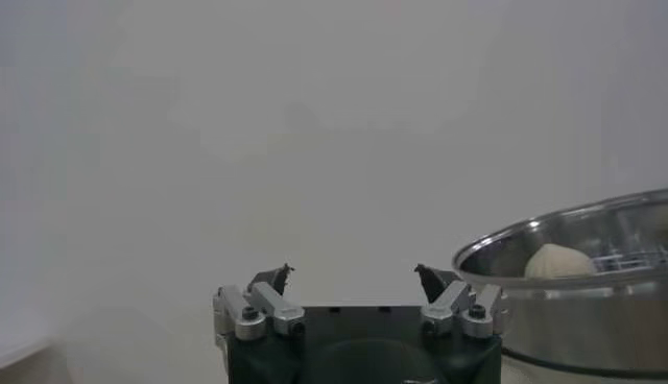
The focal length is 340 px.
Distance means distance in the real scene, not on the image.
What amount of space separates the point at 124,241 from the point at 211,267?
0.511 feet

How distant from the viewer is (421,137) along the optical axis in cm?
61.4

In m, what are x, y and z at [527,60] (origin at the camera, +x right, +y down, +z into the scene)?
(0.357, -0.248, 0.634)

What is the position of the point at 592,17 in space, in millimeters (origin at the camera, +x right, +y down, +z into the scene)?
(480, -329, 635)

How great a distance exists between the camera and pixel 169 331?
1.954ft

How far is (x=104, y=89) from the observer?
582 millimetres

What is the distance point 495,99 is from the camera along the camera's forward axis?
24.81 inches

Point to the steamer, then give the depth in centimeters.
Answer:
[585,292], 23.9 centimeters

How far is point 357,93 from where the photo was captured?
60.5 centimetres

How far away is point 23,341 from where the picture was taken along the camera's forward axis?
58.6cm

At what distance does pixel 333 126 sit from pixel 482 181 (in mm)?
290

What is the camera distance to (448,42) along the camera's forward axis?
0.614m

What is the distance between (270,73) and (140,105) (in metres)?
0.231

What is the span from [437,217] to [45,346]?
2.343 ft

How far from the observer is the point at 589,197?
2.105 feet
